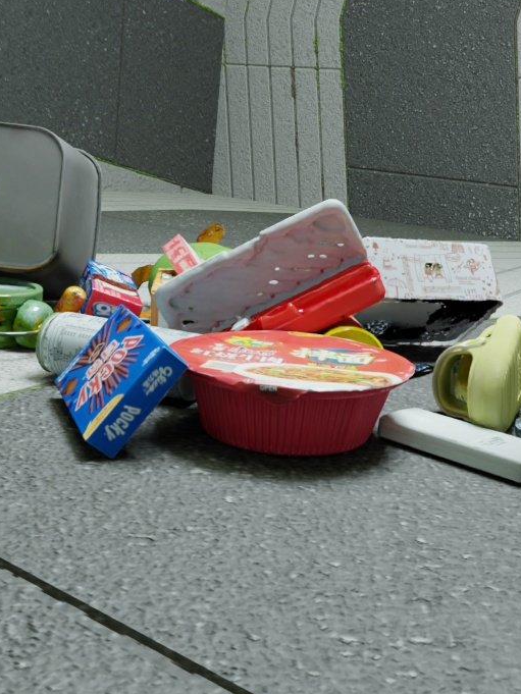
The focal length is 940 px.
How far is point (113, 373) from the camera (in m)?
0.694
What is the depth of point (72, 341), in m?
0.785
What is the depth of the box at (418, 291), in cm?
114.3
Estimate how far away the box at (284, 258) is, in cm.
85.9
